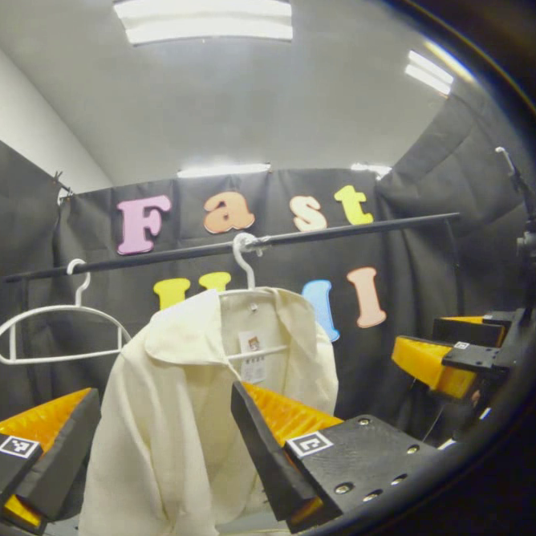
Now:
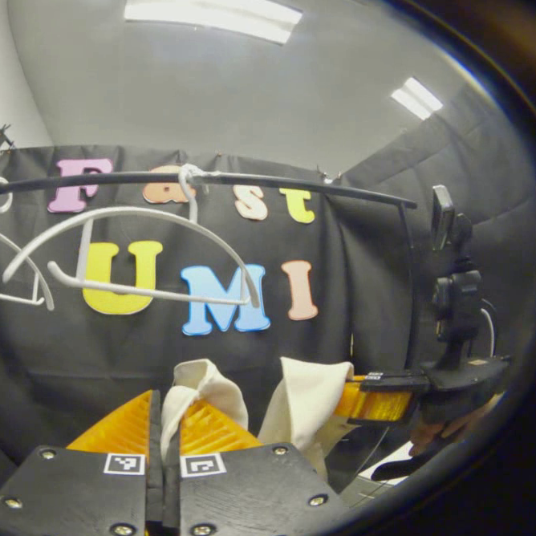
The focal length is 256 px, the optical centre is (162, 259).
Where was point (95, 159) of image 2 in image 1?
[153, 197]
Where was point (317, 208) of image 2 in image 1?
[374, 209]
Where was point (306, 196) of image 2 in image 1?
[361, 198]
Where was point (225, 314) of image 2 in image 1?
hidden
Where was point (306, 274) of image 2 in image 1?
[371, 280]
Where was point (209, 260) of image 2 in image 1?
[276, 282]
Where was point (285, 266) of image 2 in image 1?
[350, 276]
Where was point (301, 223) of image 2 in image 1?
[360, 228]
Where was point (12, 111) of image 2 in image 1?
[59, 155]
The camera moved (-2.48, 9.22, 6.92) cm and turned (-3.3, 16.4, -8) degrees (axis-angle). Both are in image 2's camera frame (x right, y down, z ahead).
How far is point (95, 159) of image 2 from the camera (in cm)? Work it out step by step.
Match in image 1: (153, 197)
Lens distortion: too large to triangulate
Depth by eye ~ 116.5 cm
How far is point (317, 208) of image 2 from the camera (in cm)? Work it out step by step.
Match in image 1: (374, 209)
Lens distortion: too large to triangulate
Depth by eye ~ 123.3 cm
